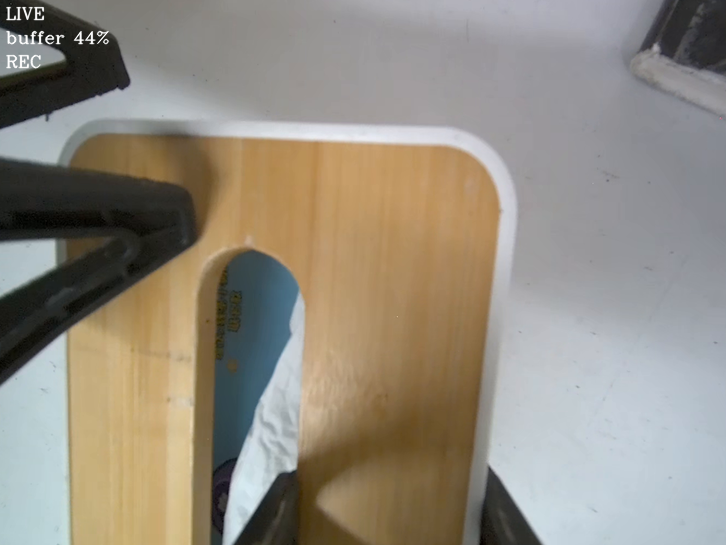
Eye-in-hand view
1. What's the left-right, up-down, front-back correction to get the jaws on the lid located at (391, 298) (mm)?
2 millimetres to the right / 48 millimetres up / 9 millimetres forward
